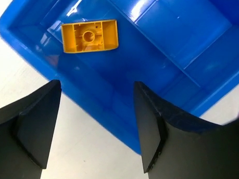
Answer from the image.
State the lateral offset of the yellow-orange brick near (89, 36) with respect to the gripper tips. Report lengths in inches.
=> left by 0.4
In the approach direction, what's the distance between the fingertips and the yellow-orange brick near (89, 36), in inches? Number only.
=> 3.2
